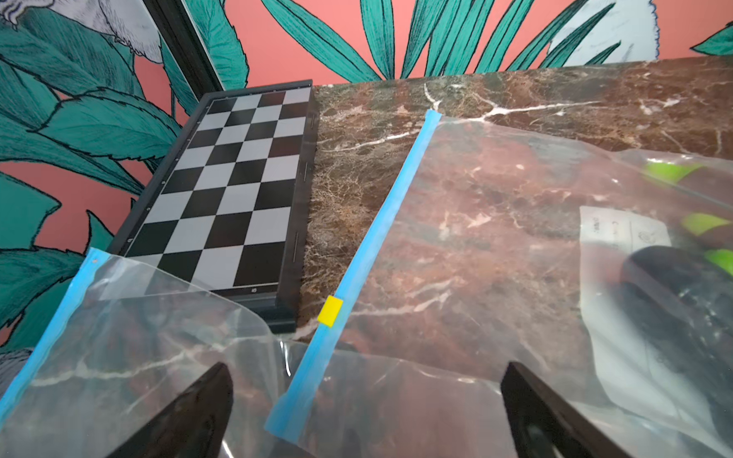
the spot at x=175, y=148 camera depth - 25.5 cm
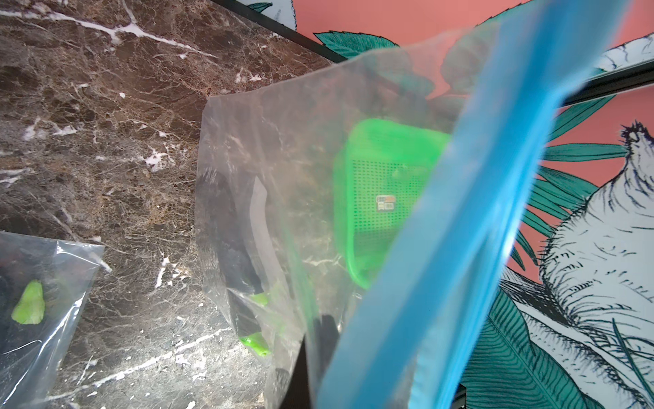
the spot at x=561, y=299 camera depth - 51.4 cm
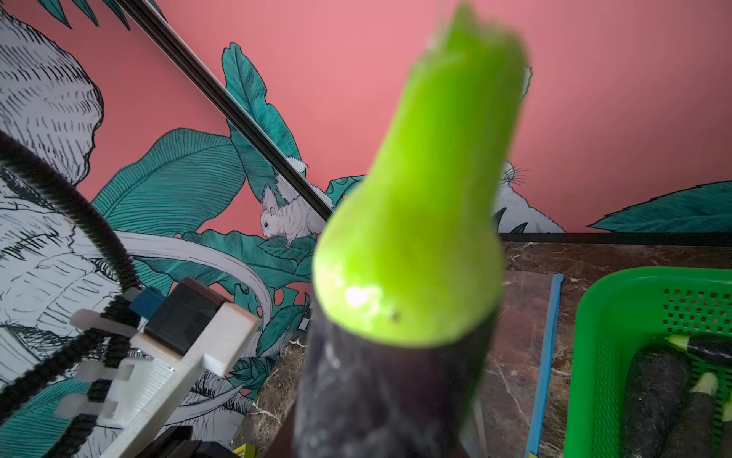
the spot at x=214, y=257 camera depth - 64.5 cm
